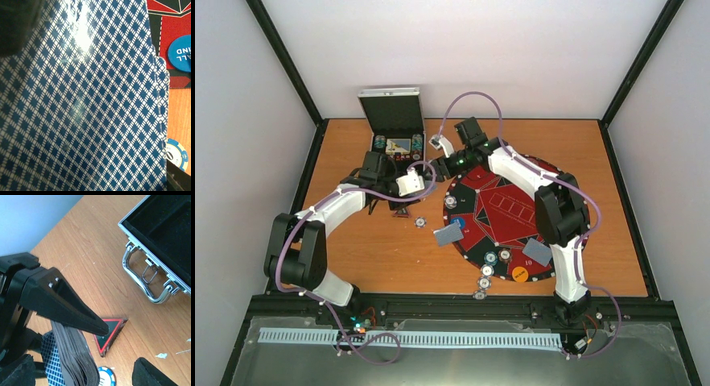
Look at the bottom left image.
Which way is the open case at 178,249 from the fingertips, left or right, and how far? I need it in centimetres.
12.9 centimetres right

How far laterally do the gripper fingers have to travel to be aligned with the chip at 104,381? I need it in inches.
1.1 inches right

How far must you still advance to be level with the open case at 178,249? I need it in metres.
roughly 0.184 metres

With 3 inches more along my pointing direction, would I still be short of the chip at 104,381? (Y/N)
Y

